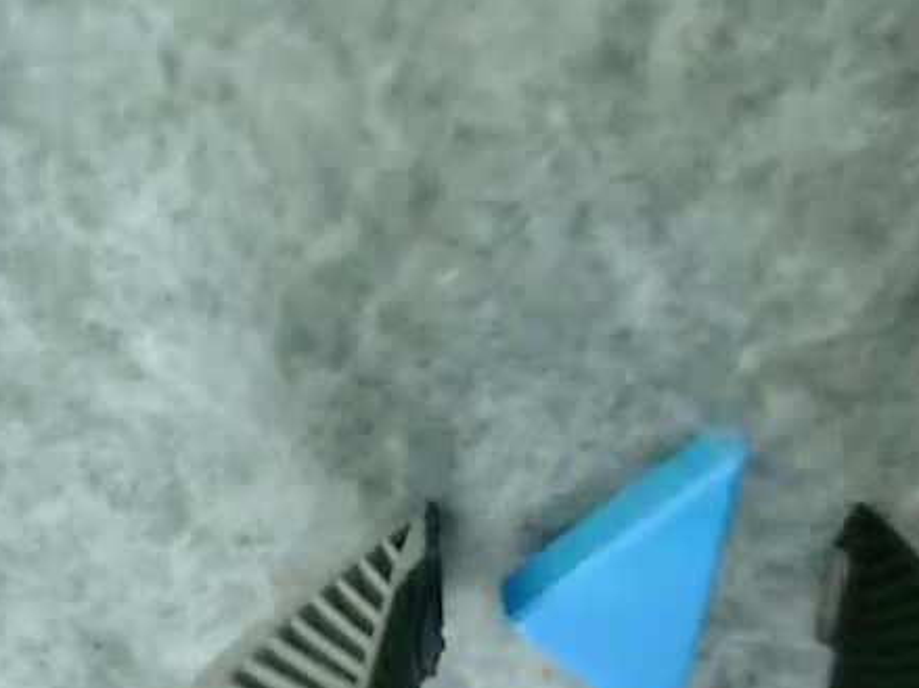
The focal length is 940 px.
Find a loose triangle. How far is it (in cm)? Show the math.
Position in the image: (635, 588)
Edges: (545, 546), (713, 591)
Apparent size = √((713 - 545)² + (591 - 546)²) = 174 px
Actual size ≈ 2.1 cm
Depth = focal length × actual size / apparent size = 940 × 2.1 / 174 = 11.3 cm
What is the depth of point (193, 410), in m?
0.106
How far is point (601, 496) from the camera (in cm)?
11.5
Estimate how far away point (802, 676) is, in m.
0.132
